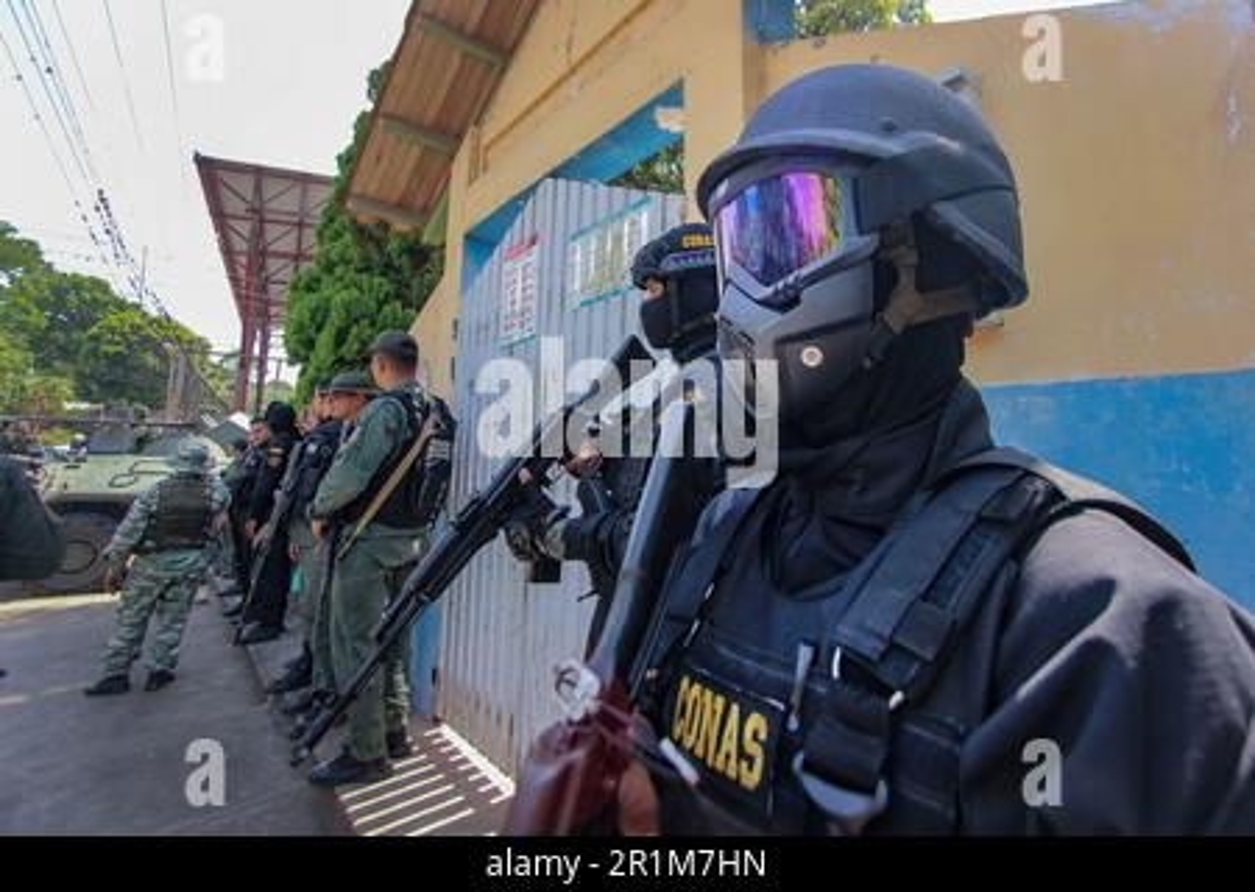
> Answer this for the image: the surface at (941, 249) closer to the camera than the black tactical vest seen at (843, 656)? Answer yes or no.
No
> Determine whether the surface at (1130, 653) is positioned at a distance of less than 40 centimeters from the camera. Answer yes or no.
No
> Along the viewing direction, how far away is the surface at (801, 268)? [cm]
Approx. 100.5 centimeters
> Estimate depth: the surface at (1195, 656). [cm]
Approx. 73.0 centimeters
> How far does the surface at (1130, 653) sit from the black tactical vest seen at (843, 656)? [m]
Approx. 0.240 meters
